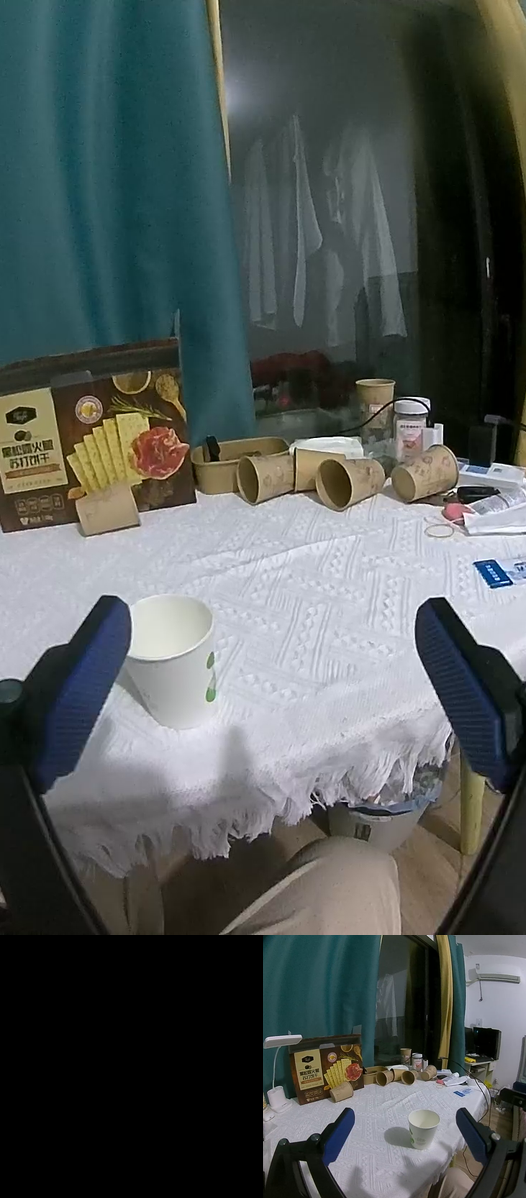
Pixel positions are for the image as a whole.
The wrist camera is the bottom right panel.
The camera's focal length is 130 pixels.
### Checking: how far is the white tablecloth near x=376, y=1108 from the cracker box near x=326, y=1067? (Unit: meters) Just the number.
0.261

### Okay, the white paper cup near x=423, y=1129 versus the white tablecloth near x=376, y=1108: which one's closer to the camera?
white paper cup

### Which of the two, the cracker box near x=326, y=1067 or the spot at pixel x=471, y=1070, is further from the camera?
spot at pixel x=471, y=1070

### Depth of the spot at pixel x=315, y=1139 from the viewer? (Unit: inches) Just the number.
2.6

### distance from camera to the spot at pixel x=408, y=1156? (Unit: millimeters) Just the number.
249

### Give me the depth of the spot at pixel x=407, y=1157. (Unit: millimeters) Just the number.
246

